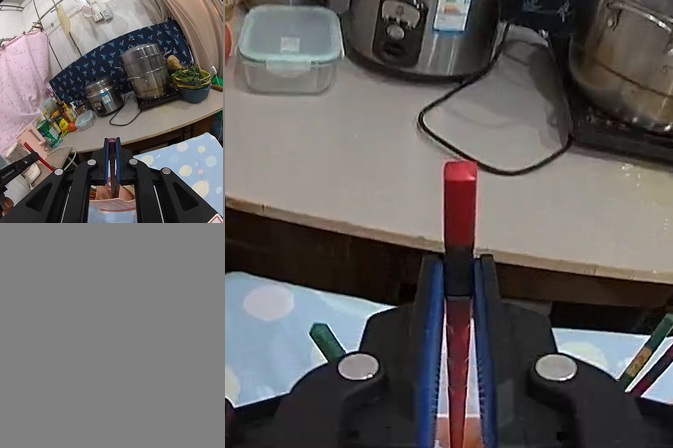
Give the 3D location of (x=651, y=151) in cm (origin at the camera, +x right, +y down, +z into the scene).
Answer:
(28.4, -9.5, 66.1)

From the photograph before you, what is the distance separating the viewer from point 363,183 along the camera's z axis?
542 millimetres

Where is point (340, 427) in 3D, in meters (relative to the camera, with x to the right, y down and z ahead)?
(-0.016, 0.030, 0.069)

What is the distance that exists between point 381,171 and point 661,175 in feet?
1.296

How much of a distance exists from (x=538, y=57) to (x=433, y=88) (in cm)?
27.9

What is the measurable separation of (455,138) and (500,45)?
13.53 inches

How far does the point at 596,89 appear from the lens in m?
0.669

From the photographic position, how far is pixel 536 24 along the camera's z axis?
3.167 ft

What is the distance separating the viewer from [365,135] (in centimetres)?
60.8

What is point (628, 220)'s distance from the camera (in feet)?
1.906

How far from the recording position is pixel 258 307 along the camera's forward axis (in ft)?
1.465

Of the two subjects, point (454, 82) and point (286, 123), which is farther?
point (454, 82)

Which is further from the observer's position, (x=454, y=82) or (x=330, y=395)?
(x=454, y=82)

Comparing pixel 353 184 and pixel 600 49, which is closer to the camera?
pixel 353 184

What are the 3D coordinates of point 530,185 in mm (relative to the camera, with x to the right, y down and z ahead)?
(98, -46, 599)

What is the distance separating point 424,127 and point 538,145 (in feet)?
0.517

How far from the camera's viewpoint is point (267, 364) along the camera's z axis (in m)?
0.403

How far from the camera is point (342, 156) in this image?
0.570 metres

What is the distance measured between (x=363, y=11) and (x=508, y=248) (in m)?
0.401

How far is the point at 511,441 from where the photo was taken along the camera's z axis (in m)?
0.070

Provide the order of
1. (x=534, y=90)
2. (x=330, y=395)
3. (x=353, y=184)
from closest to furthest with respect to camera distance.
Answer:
(x=330, y=395) → (x=353, y=184) → (x=534, y=90)

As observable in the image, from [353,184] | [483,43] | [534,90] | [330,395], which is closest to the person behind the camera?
[330,395]
